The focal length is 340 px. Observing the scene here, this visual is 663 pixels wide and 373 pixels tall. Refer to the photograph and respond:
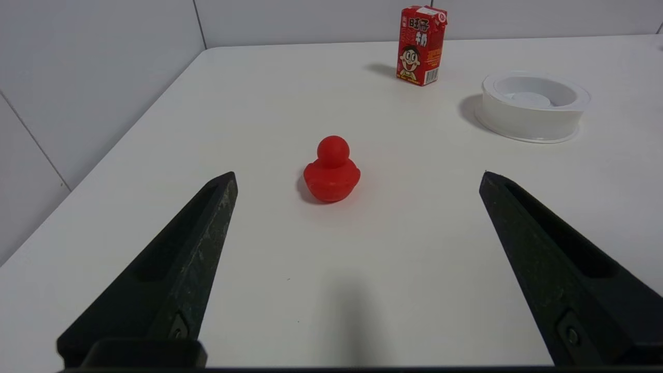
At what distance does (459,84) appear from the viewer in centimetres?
44.6

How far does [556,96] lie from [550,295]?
14.15 inches

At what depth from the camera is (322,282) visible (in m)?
0.217

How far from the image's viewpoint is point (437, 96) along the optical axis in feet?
1.379

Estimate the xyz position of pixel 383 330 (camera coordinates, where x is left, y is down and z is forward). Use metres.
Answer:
(-0.030, 0.081, 0.191)

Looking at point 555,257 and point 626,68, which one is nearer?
point 555,257

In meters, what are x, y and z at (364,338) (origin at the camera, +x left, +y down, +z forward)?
(-0.019, 0.085, 0.188)

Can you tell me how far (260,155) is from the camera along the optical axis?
1.089ft

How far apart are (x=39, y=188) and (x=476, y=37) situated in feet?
2.150

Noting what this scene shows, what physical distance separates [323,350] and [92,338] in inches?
5.62

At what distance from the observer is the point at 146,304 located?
68mm

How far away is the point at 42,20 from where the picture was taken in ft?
0.919

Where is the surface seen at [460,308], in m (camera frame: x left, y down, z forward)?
(-0.078, 0.072, 0.200)

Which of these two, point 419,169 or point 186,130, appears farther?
point 186,130

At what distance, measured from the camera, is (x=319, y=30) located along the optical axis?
23.34 inches

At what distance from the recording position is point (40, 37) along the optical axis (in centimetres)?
27.8

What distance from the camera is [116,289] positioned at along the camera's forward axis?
0.072 metres

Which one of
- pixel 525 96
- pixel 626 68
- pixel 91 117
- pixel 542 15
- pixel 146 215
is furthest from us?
pixel 542 15

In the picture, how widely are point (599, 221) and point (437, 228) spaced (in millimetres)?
123

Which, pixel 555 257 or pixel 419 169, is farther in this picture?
pixel 419 169

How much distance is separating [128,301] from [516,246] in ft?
0.343

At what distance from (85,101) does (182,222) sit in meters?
0.322

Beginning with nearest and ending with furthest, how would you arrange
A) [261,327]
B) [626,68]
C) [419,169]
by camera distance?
[261,327] → [419,169] → [626,68]
